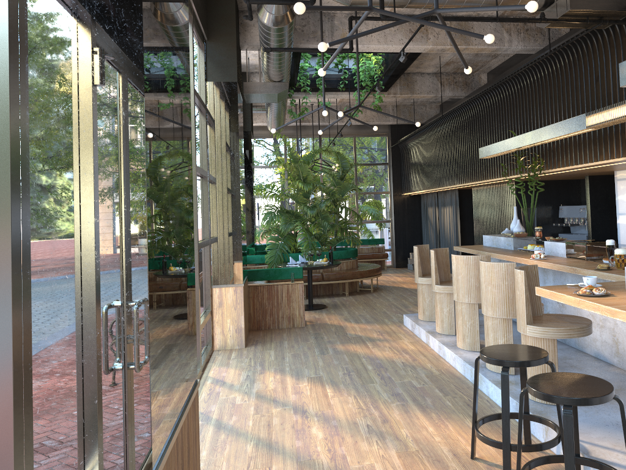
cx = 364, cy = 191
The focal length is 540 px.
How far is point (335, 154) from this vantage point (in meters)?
11.6

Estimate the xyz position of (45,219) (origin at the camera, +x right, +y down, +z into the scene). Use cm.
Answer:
(-102, 9, 174)

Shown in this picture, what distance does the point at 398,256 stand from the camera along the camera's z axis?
1515cm

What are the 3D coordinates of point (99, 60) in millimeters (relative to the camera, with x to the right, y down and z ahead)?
(-873, -431, 1783)

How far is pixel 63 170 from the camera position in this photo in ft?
5.74

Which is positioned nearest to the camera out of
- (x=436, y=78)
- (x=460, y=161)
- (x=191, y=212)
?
(x=191, y=212)

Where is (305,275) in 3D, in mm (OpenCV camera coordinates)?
(-1108, 1570, 10139)

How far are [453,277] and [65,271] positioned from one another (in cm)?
444

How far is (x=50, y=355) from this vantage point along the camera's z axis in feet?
5.65

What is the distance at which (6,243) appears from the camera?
5.42 feet

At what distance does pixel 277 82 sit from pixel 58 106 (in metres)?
6.15

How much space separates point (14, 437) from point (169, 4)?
5.51 feet

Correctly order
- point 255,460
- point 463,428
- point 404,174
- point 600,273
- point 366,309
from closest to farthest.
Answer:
point 255,460 → point 463,428 → point 600,273 → point 366,309 → point 404,174

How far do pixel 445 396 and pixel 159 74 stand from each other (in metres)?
3.69

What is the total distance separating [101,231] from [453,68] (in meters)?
9.99

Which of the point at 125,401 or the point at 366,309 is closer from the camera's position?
the point at 125,401

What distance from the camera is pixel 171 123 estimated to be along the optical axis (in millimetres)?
2264

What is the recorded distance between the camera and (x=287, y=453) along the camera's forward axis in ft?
12.0

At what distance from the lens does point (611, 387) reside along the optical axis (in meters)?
2.65

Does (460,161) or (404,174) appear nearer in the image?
(460,161)

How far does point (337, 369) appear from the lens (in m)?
5.57

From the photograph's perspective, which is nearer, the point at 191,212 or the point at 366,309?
the point at 191,212

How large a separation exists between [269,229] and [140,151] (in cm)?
1002
